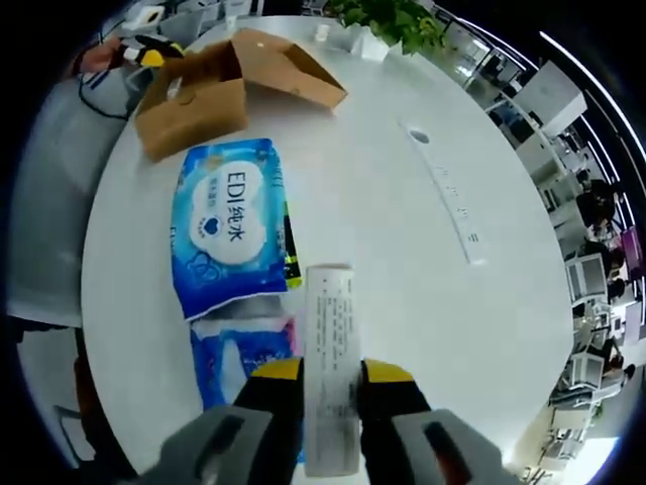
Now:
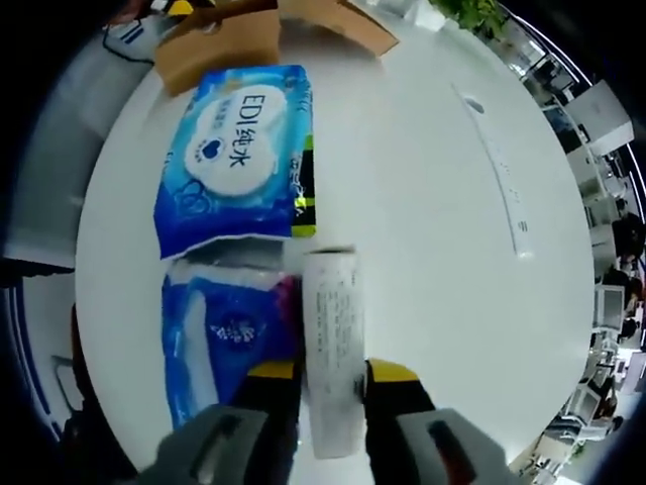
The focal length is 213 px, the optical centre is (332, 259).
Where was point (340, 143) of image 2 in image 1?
[309, 205]
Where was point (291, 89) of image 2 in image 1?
[264, 162]
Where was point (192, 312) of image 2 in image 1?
[229, 357]
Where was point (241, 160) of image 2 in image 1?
[238, 234]
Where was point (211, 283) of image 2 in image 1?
[237, 332]
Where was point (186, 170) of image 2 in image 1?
[193, 244]
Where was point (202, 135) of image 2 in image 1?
[200, 213]
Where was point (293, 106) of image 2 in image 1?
[269, 181]
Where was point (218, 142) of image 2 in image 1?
[216, 220]
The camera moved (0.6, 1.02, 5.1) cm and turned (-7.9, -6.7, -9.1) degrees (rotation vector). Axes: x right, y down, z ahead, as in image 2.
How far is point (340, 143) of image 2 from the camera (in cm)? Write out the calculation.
Match in image 1: (309, 205)
Lens distortion: too large to triangulate
Estimated depth: about 17.2 cm
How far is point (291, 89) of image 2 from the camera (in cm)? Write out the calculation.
Match in image 1: (264, 162)
Lens distortion: too large to triangulate
Estimated depth: about 13.3 cm
